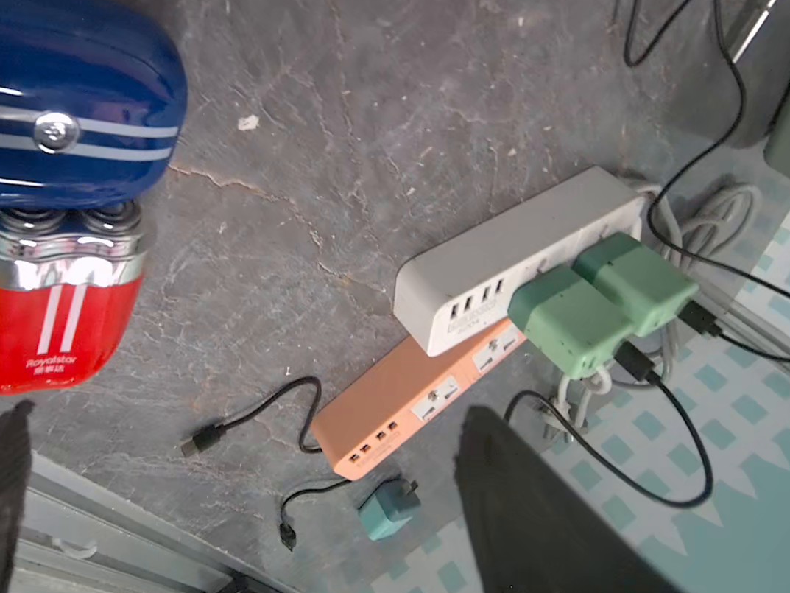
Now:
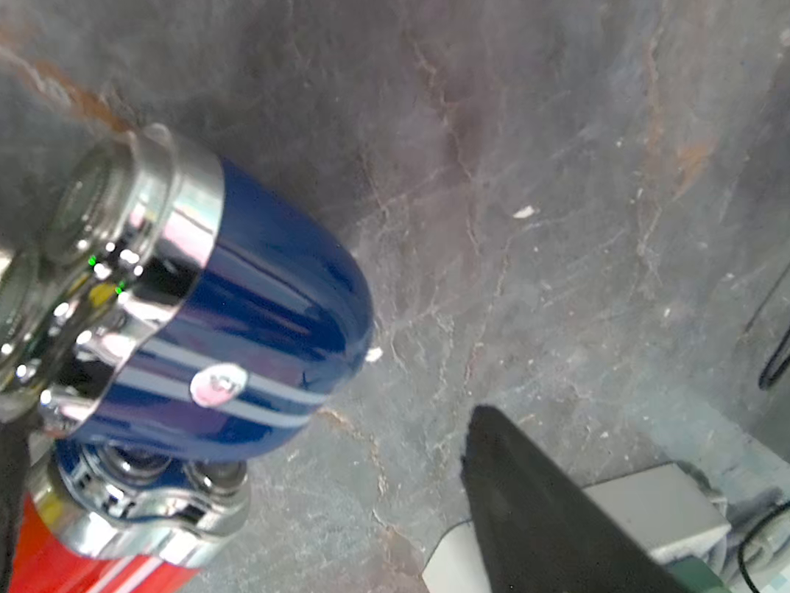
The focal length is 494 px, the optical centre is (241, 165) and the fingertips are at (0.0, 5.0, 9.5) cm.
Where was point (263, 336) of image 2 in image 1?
[73, 86]
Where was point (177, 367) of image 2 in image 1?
[9, 124]
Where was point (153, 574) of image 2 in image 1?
[89, 297]
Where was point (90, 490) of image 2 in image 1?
[2, 245]
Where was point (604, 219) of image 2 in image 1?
out of view
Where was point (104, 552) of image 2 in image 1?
[37, 285]
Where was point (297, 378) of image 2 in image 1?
[124, 116]
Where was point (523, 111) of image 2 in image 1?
out of view
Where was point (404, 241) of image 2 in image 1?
[229, 13]
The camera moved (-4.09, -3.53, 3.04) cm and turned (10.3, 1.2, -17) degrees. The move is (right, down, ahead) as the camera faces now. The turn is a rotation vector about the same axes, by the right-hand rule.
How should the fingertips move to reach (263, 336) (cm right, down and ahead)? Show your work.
Same point in image 1: (73, 86)
Lens distortion: small, but non-square pixels can throw off triangulation
Estimated depth: about 8.0 cm
Right of the camera: about 0.3 cm
Down from the camera: about 2.6 cm
From the fingertips = (right, down, depth) - fingertips = (0.3, 2.6, 8.0) - (0.0, 5.0, 9.5) = (0.3, -2.4, -1.5) cm
Between the fingers? no
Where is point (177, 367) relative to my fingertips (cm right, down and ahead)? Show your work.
Same point in image 1: (9, 124)
Lens distortion: small
Corrected for the turn = (9, 124) rotated by (-10.3, -1.2, 17) degrees = (8, 144)
Parallax in y = 144 - 367 = -223 px
Pixels from centre = 144 - 165 = -21 px
Depth = (focal length * move down - pixels from centre * move ahead) / parallax = (494 * (-3.53) - (-21) * 3.04) / (-223) = (-1743.82 - (-63.84)) / (-223) = -1679.98 / (-223) = 7.5 cm
Right of the camera: about -1.0 cm
Down from the camera: about 2.9 cm
From the fingertips = (right, down, depth) - fingertips = (-1.0, 2.9, 7.5) - (0.0, 5.0, 9.5) = (-1.0, -2.1, -2.0) cm
Between the fingers? no
